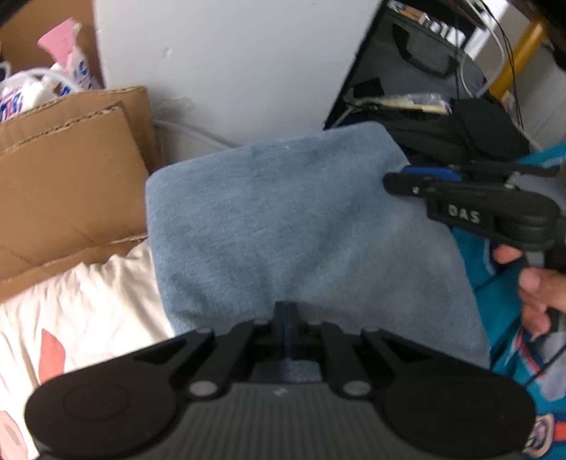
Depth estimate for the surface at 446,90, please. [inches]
15.2 in
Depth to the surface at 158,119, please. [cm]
19.7 cm
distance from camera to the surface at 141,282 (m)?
0.261 m
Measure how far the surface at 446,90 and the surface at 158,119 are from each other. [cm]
53.9 cm
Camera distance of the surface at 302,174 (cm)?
18.7 cm
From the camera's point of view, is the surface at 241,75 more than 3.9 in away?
yes
